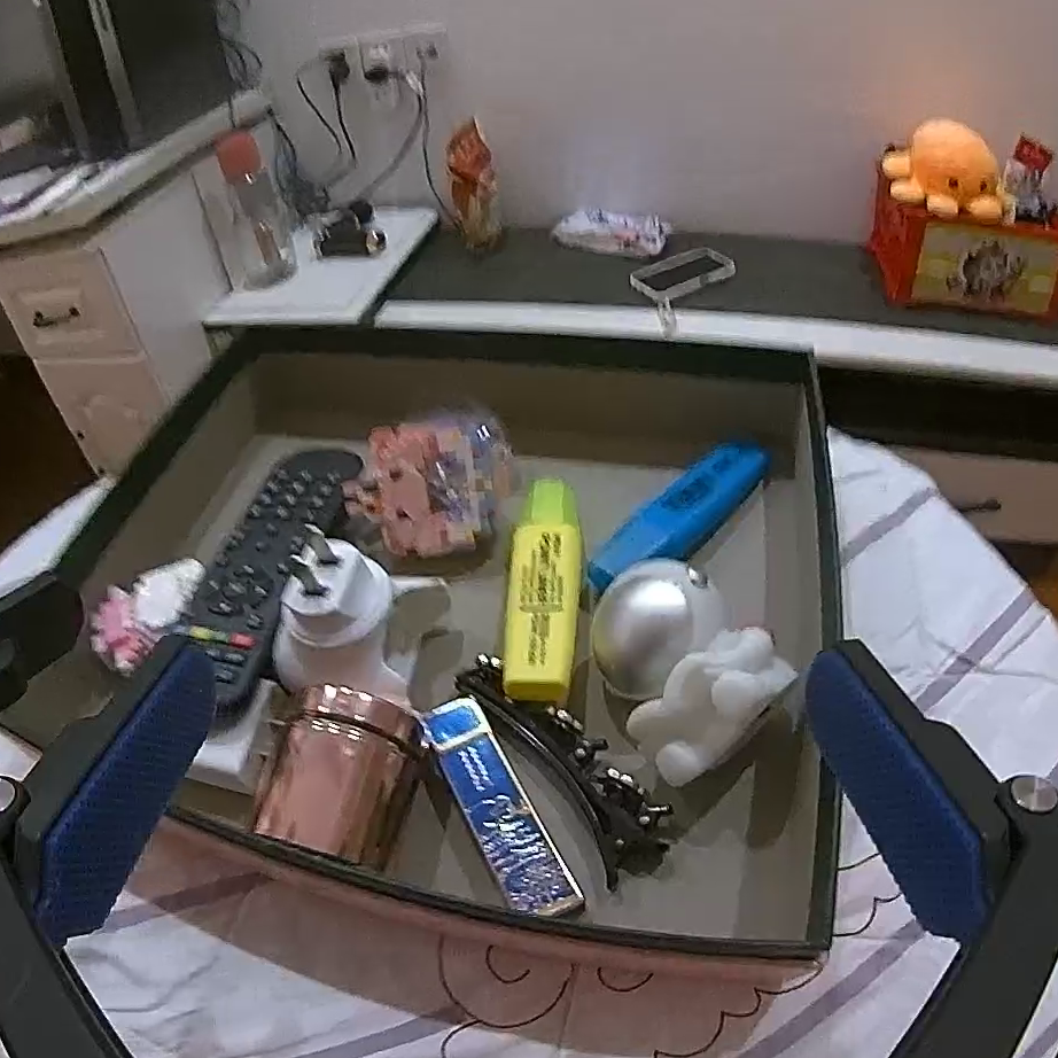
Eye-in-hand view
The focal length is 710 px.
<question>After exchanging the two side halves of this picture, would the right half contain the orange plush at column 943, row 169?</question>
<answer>no</answer>
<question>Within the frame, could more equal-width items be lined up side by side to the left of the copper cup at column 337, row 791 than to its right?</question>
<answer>no</answer>
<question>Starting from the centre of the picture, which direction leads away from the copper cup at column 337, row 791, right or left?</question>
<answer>right</answer>
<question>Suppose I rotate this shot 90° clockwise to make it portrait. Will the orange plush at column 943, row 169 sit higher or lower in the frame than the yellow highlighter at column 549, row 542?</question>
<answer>lower</answer>
